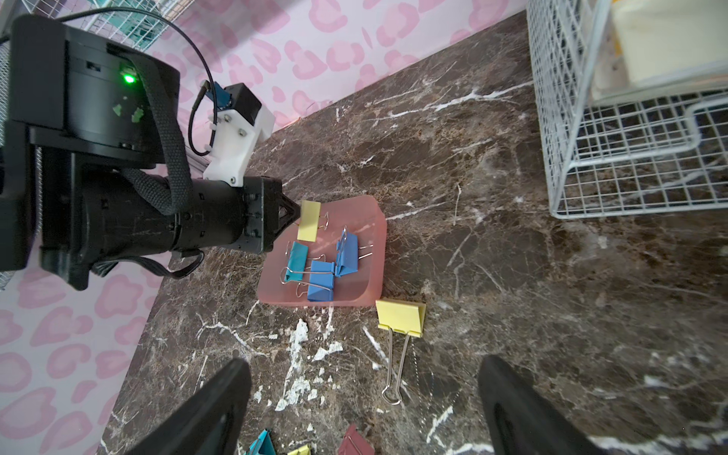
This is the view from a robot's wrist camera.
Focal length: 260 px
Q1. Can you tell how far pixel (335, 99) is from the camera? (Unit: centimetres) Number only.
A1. 55.8

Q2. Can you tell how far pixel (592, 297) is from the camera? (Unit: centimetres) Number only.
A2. 21.5

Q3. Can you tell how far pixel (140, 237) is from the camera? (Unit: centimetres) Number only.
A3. 16.6

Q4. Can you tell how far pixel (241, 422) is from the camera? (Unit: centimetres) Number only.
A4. 9.0

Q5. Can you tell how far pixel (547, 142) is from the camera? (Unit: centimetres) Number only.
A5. 27.4

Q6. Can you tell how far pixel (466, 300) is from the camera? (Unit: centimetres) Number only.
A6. 26.3

